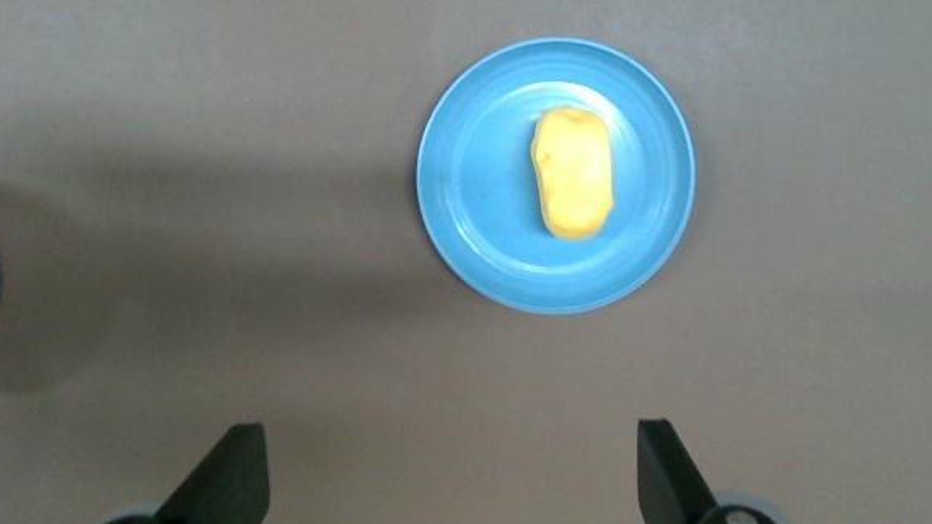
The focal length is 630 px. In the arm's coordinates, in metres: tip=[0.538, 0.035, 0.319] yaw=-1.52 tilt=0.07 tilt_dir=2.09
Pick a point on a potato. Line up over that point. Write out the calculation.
Potato: pixel (571, 174)
Where the gripper would land: (500, 224)
Gap right in the picture: about 0.049 m
Gap up in the picture: about 0.041 m
Picture right, in the arm's axes = (cos(yaw), sin(yaw)) = (cos(-1.52), sin(-1.52)) = (0.051, -0.999)
Picture up, in the arm's axes = (-sin(yaw), cos(yaw)) = (0.999, 0.051)
Move = gap right * picture right + gap up * picture up = 0.049 * (0.051, -0.999) + 0.041 * (0.999, 0.051) = (0.043, -0.047) m
Target = tip + move = (0.538, 0.035) + (0.043, -0.047) = (0.581, -0.012) m
Distance to move = sqrt(0.043^2 + (-0.047)^2) = 0.064 m
Lined up before moving (within 0.02 m)? 0.064 >= 0.02, so no
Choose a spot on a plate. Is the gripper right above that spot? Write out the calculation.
Plate: pixel (474, 178)
Where the gripper would land: (500, 224)
Gap right in the picture: about -0.018 m
Gap up in the picture: about 0.035 m
Picture right, in the arm's axes = (cos(yaw), sin(yaw)) = (cos(-1.52), sin(-1.52)) = (0.051, -0.999)
Picture up, in the arm's axes = (-sin(yaw), cos(yaw)) = (0.999, 0.051)
Move = gap right * picture right + gap up * picture up = -0.018 * (0.051, -0.999) + 0.035 * (0.999, 0.051) = (0.034, 0.020) m
Target = tip + move = (0.538, 0.035) + (0.034, 0.020) = (0.572, 0.055) m
Distance to move = sqrt(0.034^2 + 0.020^2) = 0.039 m
Lined up (within 0.02 m)? 0.039 >= 0.02, so no
